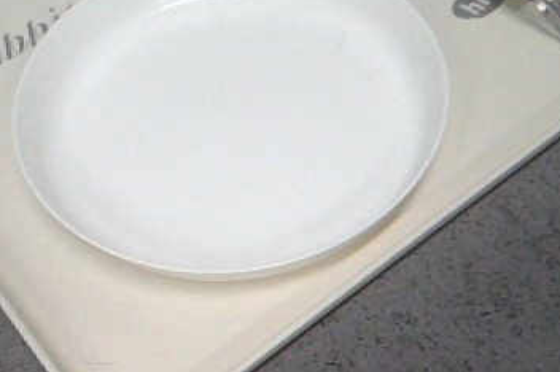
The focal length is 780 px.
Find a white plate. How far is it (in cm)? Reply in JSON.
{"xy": [228, 113], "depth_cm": 34.7}
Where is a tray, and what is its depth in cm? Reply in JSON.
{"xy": [140, 347], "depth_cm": 29.4}
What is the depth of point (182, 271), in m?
0.30
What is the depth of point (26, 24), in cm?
38.7
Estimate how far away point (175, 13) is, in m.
0.38
